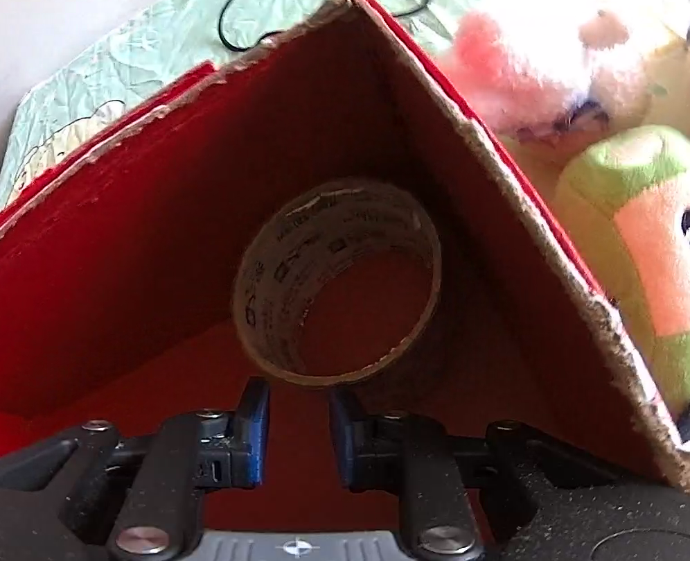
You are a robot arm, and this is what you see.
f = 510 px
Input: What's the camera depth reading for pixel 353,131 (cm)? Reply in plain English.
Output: Seen from the camera, pixel 353,131 lies at a depth of 18.1 cm.
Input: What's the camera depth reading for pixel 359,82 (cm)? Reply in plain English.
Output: Seen from the camera, pixel 359,82 lies at a depth of 16.4 cm.
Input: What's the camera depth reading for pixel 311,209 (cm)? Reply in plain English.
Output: Seen from the camera, pixel 311,209 lies at a depth of 19.9 cm.
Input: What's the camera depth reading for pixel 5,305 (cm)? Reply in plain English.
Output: Seen from the camera, pixel 5,305 lies at a depth of 17.9 cm.
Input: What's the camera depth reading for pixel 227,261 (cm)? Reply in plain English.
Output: Seen from the camera, pixel 227,261 lies at a depth of 21.3 cm.
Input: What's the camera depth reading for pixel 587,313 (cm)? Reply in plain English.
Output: Seen from the camera, pixel 587,313 lies at a depth of 9.0 cm.
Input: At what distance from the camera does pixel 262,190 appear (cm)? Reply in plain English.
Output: Looking through the camera, pixel 262,190 is about 18.9 cm away.
